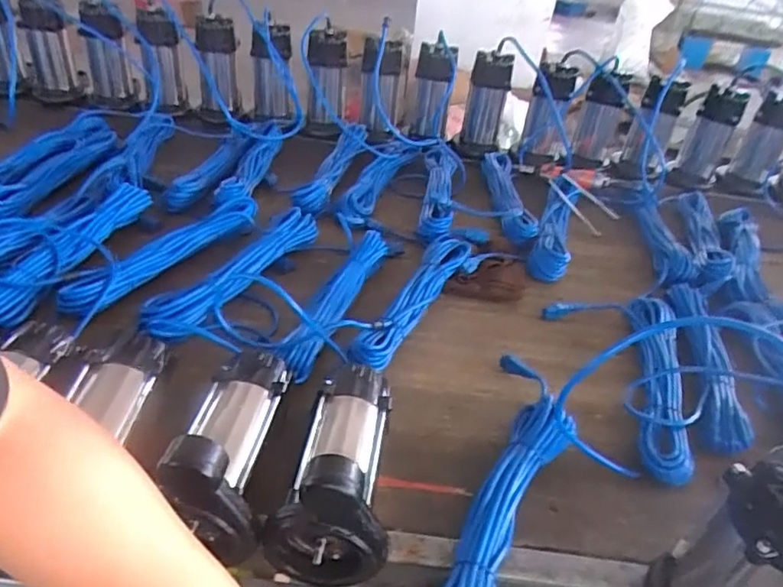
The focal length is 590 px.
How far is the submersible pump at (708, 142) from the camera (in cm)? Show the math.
Edge pixels: (733, 86), (683, 188)
Real span ≈ 25.7 cm
Span in pixels = √((733 - 683)² + (188 - 86)²) = 114 px
Depth = focal length · real span / span in pixels = 590 · 25.7 / 114 = 133.0 cm
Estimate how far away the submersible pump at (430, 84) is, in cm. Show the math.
Edge pixels: (438, 41), (422, 139)
Real span ≈ 23.2 cm
Span in pixels = √((438 - 422)² + (139 - 41)²) = 99 px
Depth = focal length · real span / span in pixels = 590 · 23.2 / 99 = 138.3 cm
